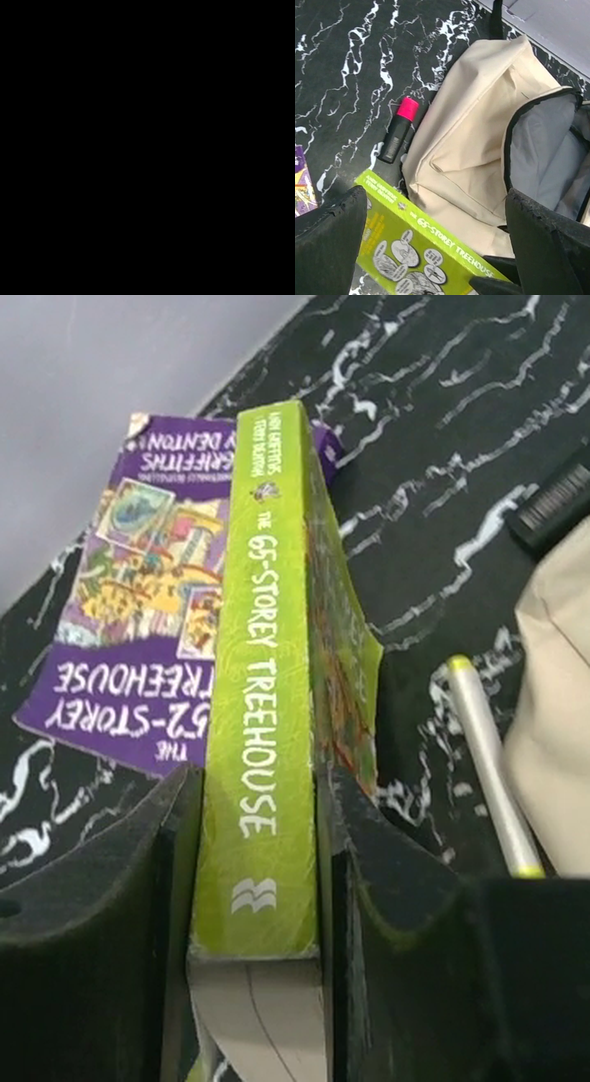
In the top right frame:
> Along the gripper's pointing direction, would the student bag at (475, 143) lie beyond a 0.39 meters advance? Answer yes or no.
No
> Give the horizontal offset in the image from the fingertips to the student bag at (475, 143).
0.060 meters to the right, roughly.
